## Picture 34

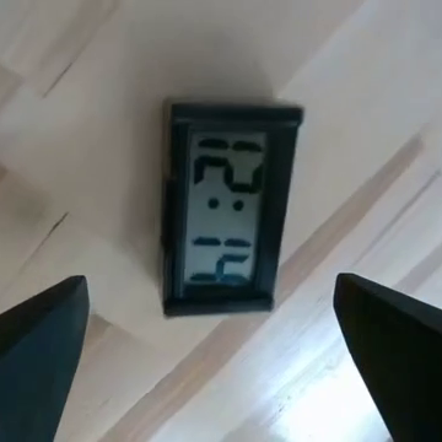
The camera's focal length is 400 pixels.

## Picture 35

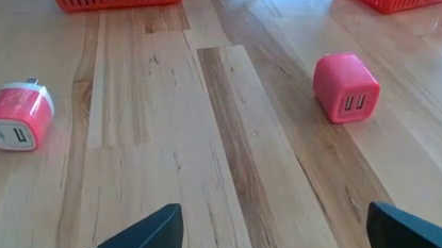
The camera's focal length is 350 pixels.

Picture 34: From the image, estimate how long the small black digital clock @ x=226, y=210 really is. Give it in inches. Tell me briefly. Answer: In real life, the small black digital clock @ x=226, y=210 is about 2.3 inches long.
